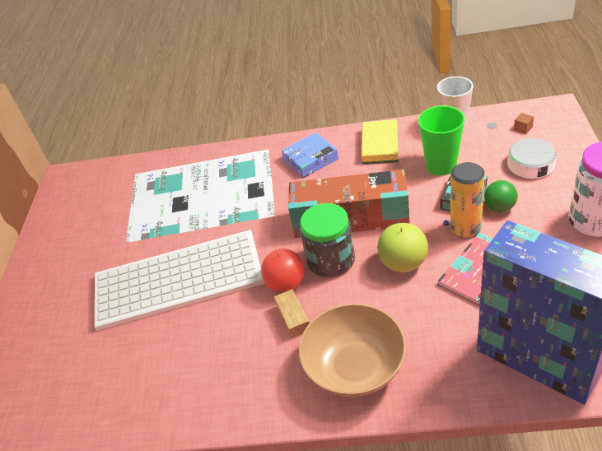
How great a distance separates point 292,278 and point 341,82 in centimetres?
196.0

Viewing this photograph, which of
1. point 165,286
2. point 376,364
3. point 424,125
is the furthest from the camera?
point 424,125

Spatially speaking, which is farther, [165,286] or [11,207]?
[11,207]

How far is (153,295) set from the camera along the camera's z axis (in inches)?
44.14

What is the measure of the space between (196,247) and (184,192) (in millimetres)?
187

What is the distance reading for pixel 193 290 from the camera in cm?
111.9

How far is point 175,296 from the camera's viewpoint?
1.11 m

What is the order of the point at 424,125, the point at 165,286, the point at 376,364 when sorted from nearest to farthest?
the point at 376,364 → the point at 165,286 → the point at 424,125

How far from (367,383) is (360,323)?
0.10m

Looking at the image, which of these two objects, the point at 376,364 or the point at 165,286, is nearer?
the point at 376,364

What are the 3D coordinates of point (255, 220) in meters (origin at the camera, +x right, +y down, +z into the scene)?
(-0.087, -0.009, 1.238)

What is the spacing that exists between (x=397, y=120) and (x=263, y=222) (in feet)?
1.27

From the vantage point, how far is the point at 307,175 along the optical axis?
1.30 metres

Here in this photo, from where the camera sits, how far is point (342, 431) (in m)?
0.91

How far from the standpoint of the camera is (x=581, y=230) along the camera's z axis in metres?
1.08

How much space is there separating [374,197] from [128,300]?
0.47m

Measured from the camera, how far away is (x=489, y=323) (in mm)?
899

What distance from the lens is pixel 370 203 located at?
1125 mm

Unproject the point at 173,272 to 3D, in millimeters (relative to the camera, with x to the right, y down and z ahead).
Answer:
(-229, 85, 1151)

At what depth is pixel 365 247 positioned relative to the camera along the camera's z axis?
1.15m

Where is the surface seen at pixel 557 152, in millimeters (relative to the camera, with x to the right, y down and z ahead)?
(491, -140, 1241)

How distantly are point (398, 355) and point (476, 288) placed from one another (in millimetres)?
186
